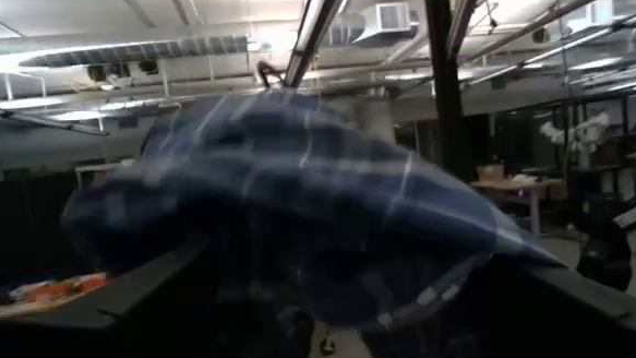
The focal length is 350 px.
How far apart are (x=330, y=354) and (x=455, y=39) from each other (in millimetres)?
2551

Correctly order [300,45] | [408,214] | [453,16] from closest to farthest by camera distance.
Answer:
[408,214] → [453,16] → [300,45]

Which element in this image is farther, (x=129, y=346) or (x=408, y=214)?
(x=408, y=214)

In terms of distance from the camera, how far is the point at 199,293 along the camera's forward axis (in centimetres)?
8.5

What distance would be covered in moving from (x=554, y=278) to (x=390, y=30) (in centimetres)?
377.4

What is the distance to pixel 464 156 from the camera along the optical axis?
24.74 inches

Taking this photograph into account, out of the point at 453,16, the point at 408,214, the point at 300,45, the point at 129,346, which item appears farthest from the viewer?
the point at 300,45

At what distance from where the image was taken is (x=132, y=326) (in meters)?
0.06

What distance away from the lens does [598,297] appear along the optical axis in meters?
0.07

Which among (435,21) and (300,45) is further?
(300,45)

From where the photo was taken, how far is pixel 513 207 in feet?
16.82

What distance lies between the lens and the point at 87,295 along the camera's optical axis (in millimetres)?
66

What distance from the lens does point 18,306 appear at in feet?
7.62

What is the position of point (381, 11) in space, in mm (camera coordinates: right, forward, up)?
(612, 3448, 1619)

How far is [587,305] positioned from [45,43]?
4.43 meters

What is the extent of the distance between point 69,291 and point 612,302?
3094 mm

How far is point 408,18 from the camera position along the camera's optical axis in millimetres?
3516

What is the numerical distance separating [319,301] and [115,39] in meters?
4.14

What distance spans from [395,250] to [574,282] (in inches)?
1.54

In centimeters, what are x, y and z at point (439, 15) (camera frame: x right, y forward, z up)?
(21.3, 62.6, 28.7)

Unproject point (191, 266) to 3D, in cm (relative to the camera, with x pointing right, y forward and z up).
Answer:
(-2.9, 8.1, -2.0)

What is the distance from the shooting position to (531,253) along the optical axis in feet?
0.27
